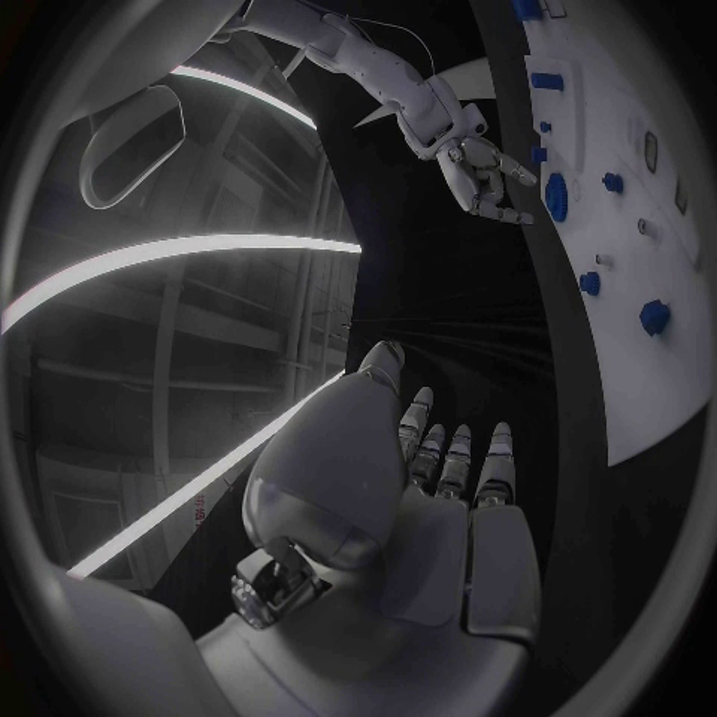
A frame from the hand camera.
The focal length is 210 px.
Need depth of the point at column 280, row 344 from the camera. 86.6in
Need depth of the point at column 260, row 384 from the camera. 86.9in
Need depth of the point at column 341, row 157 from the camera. 47.8in
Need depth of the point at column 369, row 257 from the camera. 63.1in
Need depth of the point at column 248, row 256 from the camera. 78.6in
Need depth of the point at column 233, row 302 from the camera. 75.4in
